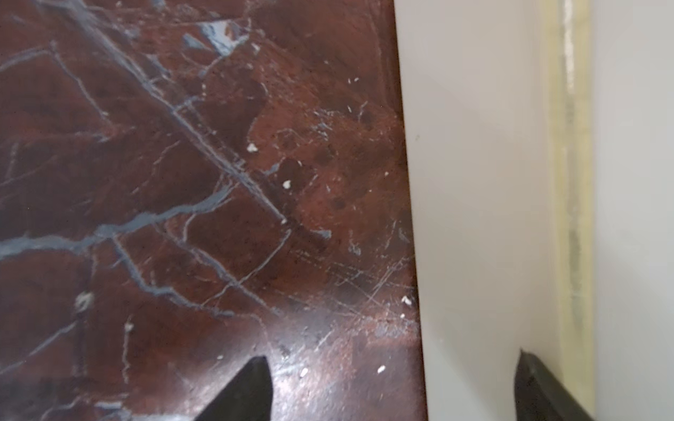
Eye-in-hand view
Prompt: Please give distance of the point at (275,383) from the point at (354,137). Answer in cm. Round it. Reply in plain English.
Response: Just about 8 centimetres.

Prompt: Nearer to camera: the point at (176,16), or the point at (354,137)? Reply in plain English.
Response: It's the point at (176,16).

Prompt: Which is the far one, the point at (275,383) or the point at (11,136)? Reply in plain English.
Response: I think the point at (275,383).

Prompt: Give me the depth of the point at (346,330). Answer in cm. Round it. Reply in plain English.
Response: I'd say 14 centimetres.

